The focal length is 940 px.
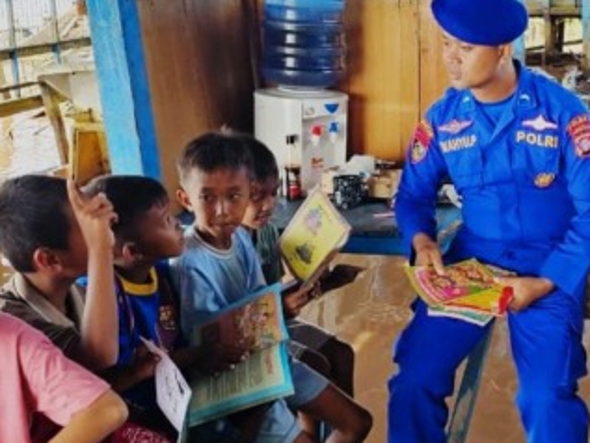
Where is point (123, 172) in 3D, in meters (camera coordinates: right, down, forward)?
(-0.56, -0.16, 3.20)

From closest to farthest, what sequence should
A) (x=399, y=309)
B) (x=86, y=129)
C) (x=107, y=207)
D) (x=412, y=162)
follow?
(x=107, y=207) → (x=412, y=162) → (x=399, y=309) → (x=86, y=129)

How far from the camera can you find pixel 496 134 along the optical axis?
104 inches

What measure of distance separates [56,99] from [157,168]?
7.98 m

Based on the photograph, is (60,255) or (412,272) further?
(412,272)

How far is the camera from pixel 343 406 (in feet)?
8.42

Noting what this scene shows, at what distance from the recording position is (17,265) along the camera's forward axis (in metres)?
2.03

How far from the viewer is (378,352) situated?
17.9ft

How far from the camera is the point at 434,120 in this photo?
9.12ft

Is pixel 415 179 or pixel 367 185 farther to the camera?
pixel 367 185

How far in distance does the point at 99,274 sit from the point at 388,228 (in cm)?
172

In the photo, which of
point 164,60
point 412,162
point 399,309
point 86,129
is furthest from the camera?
point 86,129

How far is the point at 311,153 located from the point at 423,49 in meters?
0.74

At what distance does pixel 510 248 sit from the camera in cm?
268

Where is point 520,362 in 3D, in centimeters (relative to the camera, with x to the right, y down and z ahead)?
(61, 38, 250)

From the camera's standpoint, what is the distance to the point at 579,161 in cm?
254

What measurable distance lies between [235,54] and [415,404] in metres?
2.34

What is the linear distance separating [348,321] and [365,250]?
2530 mm

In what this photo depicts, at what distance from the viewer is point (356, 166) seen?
415cm

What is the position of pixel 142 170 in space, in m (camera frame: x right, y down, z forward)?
(-0.49, -0.17, 3.13)

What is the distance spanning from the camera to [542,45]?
22.3 metres

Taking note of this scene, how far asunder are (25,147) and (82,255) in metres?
14.0

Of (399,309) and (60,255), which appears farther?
(399,309)
